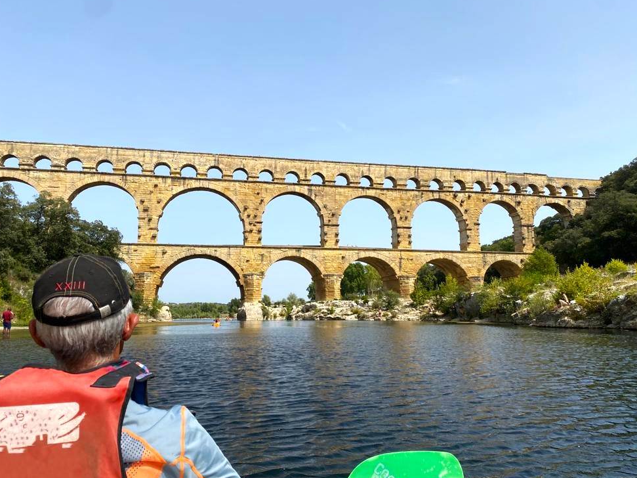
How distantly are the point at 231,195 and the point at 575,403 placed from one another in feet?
96.9

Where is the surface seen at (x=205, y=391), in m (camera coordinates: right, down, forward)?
(-1.56, 2.10, 6.79)

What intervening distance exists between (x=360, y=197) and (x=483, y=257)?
10133mm

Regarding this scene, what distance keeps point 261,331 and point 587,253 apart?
24.8 metres

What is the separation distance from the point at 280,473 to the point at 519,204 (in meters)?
38.9

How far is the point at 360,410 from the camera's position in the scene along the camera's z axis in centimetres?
569

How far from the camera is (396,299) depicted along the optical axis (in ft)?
114

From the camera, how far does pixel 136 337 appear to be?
16.7m

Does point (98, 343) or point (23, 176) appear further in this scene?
point (23, 176)

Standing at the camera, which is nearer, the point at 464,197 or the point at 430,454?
the point at 430,454

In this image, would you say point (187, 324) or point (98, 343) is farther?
point (187, 324)

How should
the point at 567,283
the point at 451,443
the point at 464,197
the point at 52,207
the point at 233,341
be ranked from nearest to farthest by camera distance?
1. the point at 451,443
2. the point at 233,341
3. the point at 567,283
4. the point at 52,207
5. the point at 464,197

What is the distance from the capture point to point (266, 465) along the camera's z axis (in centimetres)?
395

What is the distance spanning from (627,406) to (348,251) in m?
28.6

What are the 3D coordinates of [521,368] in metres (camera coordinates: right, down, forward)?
(3.53, 2.25, 8.59)

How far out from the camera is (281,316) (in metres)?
45.4

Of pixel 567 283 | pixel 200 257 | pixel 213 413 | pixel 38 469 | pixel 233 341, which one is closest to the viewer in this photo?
pixel 38 469

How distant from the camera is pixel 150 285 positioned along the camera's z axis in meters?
30.4

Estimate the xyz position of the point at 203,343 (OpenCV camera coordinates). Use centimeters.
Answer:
(-338, 308, 1449)

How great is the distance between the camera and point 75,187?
3089 centimetres

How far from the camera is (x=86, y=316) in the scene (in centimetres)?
158

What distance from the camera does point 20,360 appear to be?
9.08m

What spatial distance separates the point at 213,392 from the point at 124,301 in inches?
213
